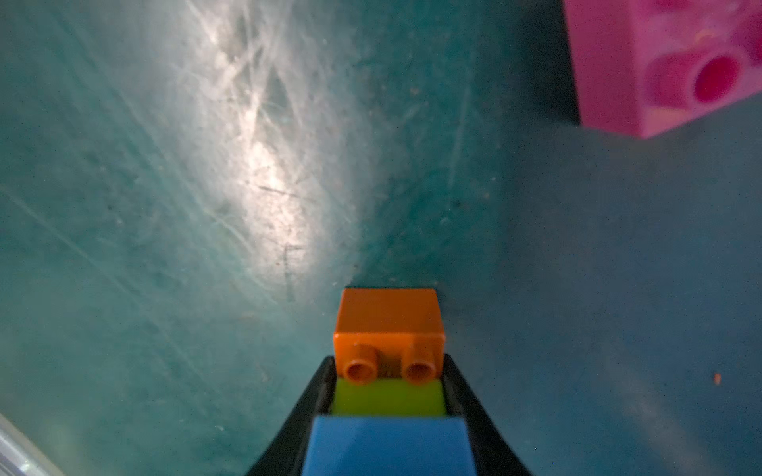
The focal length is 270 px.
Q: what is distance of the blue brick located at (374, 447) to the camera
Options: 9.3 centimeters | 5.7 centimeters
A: 5.7 centimeters
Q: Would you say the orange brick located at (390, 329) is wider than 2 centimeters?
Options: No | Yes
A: Yes
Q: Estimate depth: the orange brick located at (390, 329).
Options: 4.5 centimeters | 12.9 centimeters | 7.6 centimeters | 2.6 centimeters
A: 7.6 centimeters
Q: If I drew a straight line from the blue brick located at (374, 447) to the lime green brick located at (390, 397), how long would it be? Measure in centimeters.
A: 2.0 centimeters
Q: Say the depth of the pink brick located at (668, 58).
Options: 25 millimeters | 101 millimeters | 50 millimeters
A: 50 millimeters
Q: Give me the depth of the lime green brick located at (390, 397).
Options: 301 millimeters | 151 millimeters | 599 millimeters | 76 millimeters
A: 76 millimeters
